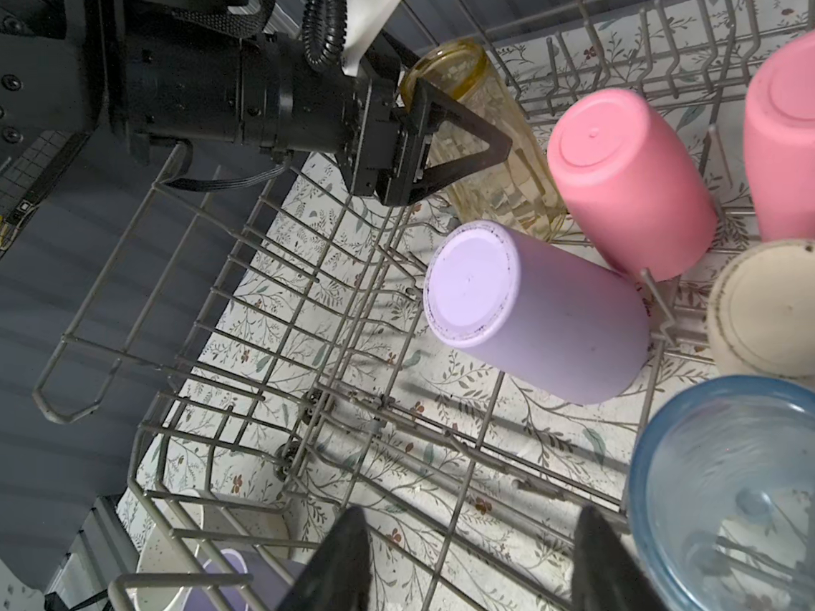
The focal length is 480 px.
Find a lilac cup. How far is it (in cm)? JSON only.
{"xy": [536, 310], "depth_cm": 22.3}
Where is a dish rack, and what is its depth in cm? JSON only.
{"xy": [469, 480], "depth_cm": 35.5}
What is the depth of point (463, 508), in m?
0.366
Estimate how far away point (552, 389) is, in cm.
28.8
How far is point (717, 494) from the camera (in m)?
0.128
